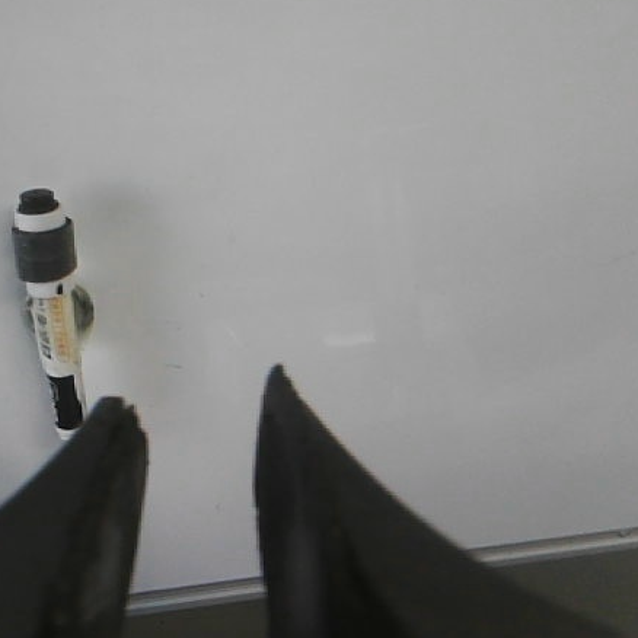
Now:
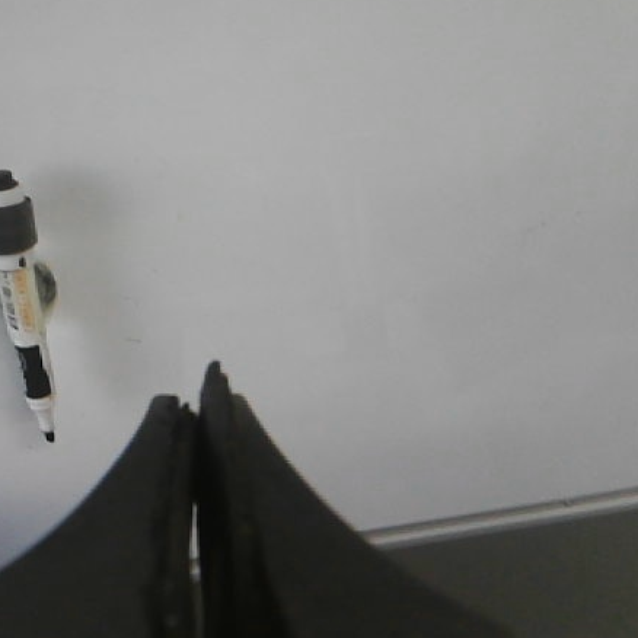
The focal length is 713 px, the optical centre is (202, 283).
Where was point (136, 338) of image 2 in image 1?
[175, 363]
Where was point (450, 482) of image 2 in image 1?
[499, 513]
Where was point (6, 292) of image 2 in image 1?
[41, 319]
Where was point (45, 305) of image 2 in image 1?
[82, 331]
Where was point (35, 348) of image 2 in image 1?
[69, 378]
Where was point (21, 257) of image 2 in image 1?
[58, 284]
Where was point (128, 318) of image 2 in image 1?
[169, 342]
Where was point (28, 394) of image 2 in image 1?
[59, 424]
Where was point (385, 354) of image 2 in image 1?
[440, 383]
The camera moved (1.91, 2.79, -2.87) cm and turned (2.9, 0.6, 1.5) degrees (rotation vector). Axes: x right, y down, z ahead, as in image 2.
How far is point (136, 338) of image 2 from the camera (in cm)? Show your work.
Match in image 1: (175, 363)
Lens distortion: small
Corrected for the turn = (175, 363) rotated by (-2.9, -0.6, -1.5) degrees = (170, 401)
Parallax in y = 401 - 338 = 63 px
Pixels from centre = 401 - 283 = 118 px
Depth = (focal length * move down - pixels from centre * move ahead) / parallax = (713 * 2.79 - 118 * (-2.87)) / 63 = (1989.27 - (-338.66)) / 63 = 2327.93 / 63 = 37.0 cm
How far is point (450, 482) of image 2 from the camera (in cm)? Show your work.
Match in image 1: (499, 513)
Lens distortion: small
Corrected for the turn = (499, 513) rotated by (-2.9, -0.6, -1.5) degrees = (502, 544)
Parallax in y = 544 - 482 = 62 px
Pixels from centre = 544 - 283 = 261 px
Depth = (focal length * move down - pixels from centre * move ahead) / parallax = (713 * 2.79 - 261 * (-2.87)) / 62 = (1989.27 - (-749.07)) / 62 = 2738.34 / 62 = 44.2 cm
